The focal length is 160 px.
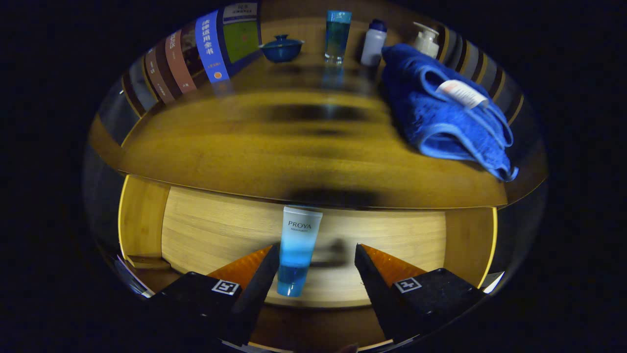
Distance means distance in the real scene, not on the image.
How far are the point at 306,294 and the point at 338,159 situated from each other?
17.5 cm

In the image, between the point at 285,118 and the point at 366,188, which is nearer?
the point at 366,188

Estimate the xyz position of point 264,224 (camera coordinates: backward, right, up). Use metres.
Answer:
(-0.171, -0.060, -0.054)

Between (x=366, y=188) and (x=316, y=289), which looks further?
(x=316, y=289)

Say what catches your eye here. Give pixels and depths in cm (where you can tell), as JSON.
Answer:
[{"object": "tall blue glass", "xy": [337, 35]}, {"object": "folded blue towel", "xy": [446, 113]}, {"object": "blue lidded bowl", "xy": [281, 48]}, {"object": "drawer", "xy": [141, 220]}, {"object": "wooden countertop", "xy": [274, 147], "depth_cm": 10.3}, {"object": "white-to-blue cosmetic tube", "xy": [297, 250]}]

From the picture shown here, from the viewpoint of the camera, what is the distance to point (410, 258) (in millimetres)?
164

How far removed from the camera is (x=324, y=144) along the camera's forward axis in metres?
0.105

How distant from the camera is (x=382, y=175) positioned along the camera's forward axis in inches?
3.73

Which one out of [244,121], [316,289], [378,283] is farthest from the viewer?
[316,289]

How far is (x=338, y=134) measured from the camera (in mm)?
109

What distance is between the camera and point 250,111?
0.399 ft

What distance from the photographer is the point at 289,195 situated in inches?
3.46

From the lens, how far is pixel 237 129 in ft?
0.363

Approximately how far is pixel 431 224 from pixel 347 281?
0.490ft

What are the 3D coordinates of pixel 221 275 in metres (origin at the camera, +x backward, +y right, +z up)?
(-0.074, -0.063, -0.070)

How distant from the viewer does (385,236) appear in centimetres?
17.8

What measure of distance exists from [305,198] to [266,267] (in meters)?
0.081

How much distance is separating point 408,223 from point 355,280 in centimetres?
10.9
